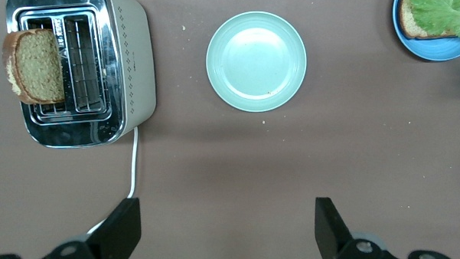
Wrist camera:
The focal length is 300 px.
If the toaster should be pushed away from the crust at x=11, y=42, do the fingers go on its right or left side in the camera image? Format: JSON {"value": "left"}
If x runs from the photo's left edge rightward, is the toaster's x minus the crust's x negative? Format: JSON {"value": "no"}
